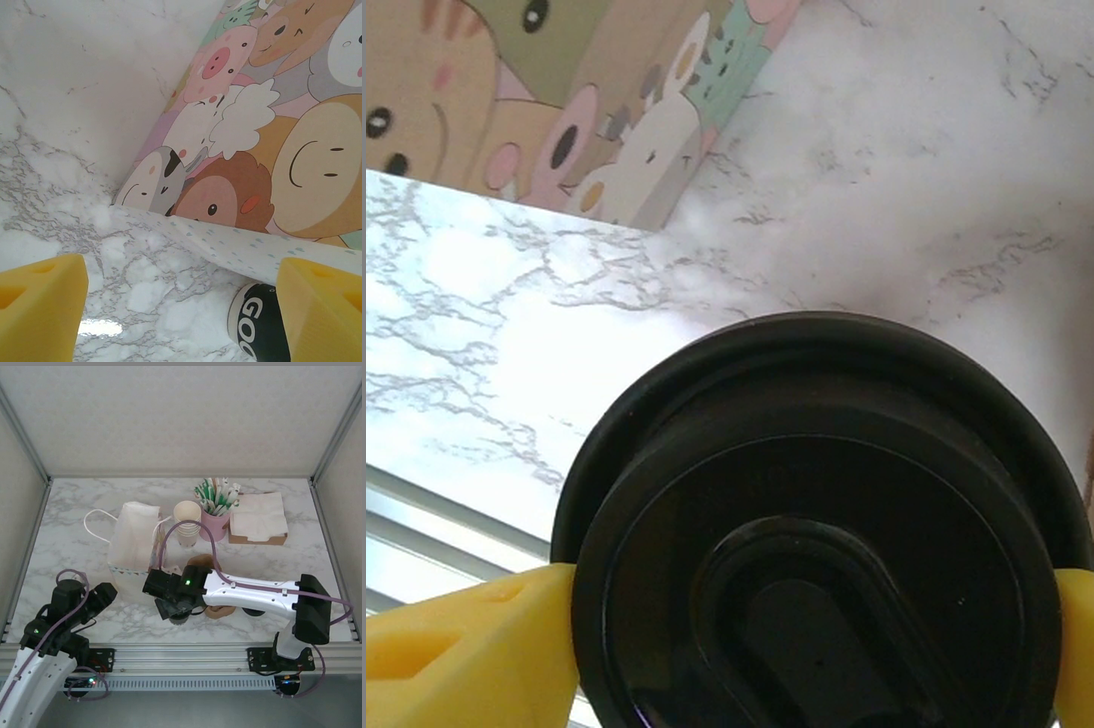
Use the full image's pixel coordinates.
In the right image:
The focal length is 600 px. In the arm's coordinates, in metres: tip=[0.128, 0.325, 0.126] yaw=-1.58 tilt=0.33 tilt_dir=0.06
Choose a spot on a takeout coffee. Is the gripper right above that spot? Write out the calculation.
Takeout coffee: at (818, 531)
Going straight down, the gripper lands at: (813, 596)
Gap right in the picture ≈ 0.001 m
Gap up in the picture ≈ 0.015 m
Picture right, in the arm's axes = (cos(yaw), sin(yaw)) = (cos(-1.58), sin(-1.58)) = (-0.009, -1.000)
Picture up, in the arm's axes = (-sin(yaw), cos(yaw)) = (1.000, -0.009)
Move = gap right × picture right + gap up × picture up = 0.001 × (-0.009, -1.000) + 0.015 × (1.000, -0.009) = (0.015, -0.001) m
New position = tip + move = (0.128, 0.325) + (0.015, -0.001) = (0.143, 0.324) m
Distance to move = √(0.015² + (-0.001)²) = 0.015 m
Lined up (within 0.02 m)? 0.015 < 0.02, so yes
